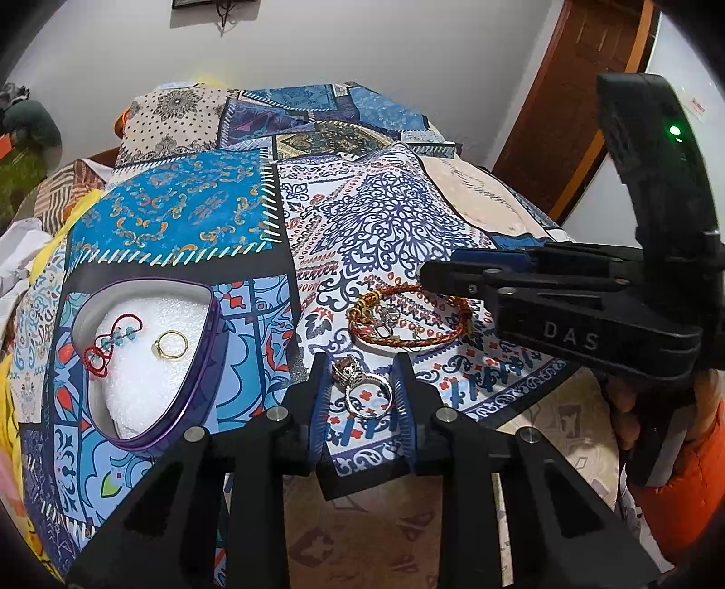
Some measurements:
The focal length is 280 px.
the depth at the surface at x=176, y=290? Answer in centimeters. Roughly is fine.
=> 14
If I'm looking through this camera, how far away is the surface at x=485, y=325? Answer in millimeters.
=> 150
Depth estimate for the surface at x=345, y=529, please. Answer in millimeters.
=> 70
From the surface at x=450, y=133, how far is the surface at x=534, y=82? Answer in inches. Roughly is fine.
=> 33
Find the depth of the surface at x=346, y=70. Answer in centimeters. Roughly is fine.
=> 111
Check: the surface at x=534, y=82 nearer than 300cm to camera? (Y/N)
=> Y
